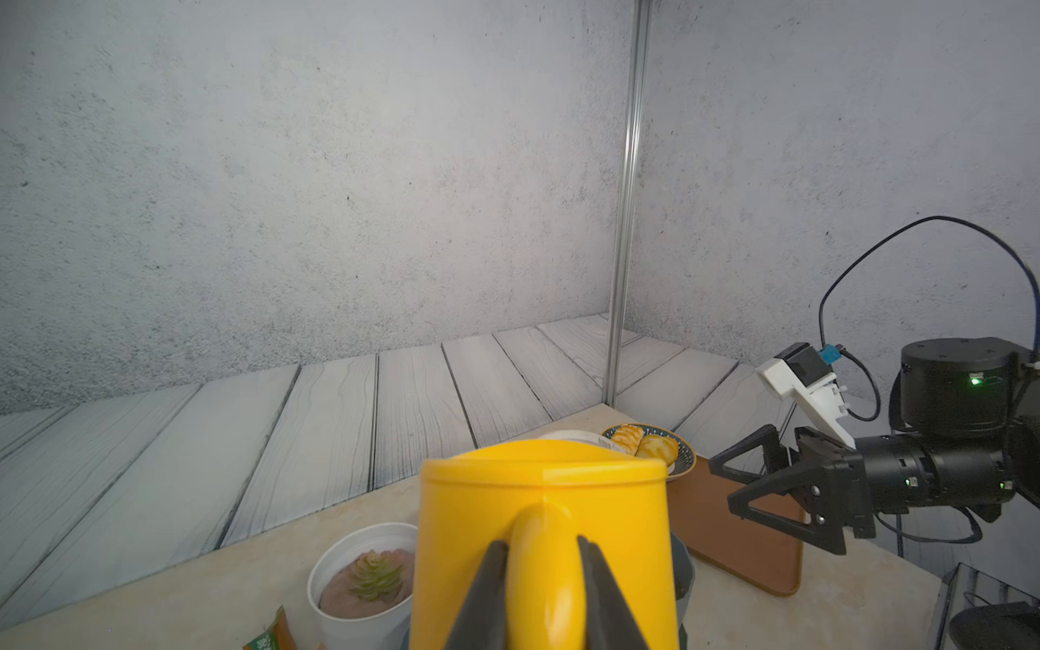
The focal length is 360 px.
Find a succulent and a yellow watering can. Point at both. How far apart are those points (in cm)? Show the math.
Succulent: at (377, 570), depth: about 39.6 cm
Yellow watering can: at (543, 556), depth: about 6.7 cm
Offset in the image plane: about 25.8 cm
Depth offset = 39.6 - 6.7 = 32.9 cm
Distance = sqrt(offset in the image plane^2 + depth offset^2) = sqrt(25.8^2 + 32.9^2) = 41.8 cm
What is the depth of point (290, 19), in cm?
48.1
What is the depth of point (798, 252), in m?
0.684
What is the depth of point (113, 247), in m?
0.433
